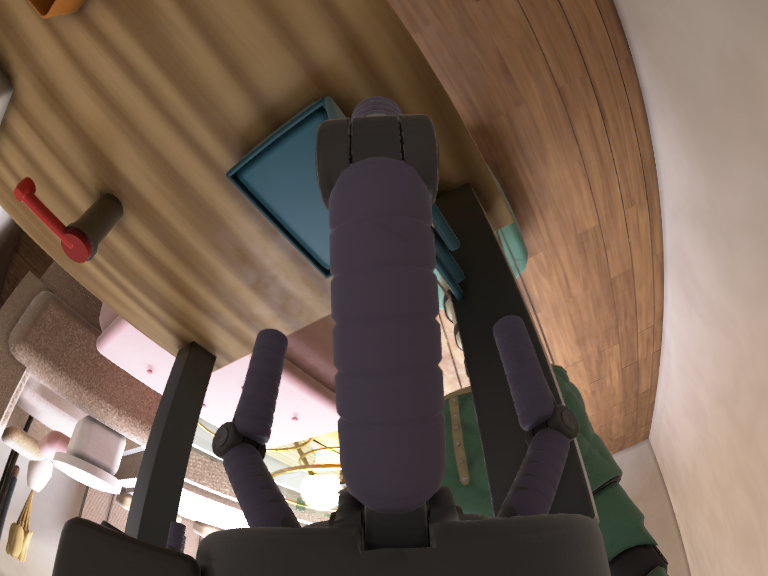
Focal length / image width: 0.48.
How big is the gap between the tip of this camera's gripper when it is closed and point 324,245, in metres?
0.26

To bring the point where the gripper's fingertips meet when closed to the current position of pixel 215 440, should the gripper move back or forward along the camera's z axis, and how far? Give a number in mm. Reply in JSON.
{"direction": "back", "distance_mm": 19}

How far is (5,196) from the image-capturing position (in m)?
0.32

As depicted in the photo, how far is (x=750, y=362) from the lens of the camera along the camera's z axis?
87.7 centimetres

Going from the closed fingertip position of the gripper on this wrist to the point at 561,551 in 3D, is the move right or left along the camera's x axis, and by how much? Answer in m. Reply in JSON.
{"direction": "right", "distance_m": 0.022}

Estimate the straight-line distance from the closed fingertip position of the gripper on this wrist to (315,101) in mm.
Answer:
246

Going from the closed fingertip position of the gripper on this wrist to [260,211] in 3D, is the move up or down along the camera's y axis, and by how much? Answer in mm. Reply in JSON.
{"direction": "up", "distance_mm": 72}

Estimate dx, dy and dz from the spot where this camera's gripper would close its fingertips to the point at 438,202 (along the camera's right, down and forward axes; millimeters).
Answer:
(55, -84, 237)

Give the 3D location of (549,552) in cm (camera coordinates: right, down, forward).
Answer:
(2.1, 3.4, 3.5)

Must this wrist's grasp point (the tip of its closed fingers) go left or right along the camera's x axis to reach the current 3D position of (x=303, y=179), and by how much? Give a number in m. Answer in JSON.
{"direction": "left", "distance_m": 0.076}

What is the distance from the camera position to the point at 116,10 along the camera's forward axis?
211mm

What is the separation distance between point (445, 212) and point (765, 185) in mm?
957

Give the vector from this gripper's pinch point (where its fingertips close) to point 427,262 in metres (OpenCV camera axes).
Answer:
(0.004, 0.001, -0.089)

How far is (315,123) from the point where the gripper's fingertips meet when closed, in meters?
0.22

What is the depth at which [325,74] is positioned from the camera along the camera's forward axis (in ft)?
0.94

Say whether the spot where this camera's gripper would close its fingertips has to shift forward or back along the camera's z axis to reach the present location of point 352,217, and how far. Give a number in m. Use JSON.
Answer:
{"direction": "back", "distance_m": 0.090}

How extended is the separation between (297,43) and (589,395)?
282.5 cm

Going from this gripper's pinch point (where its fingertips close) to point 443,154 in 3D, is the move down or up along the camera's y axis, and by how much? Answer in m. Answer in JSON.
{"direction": "up", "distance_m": 0.127}

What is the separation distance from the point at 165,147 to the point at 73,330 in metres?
1.31

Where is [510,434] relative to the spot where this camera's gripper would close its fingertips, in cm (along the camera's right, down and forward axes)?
(6.8, 8.3, 4.9)
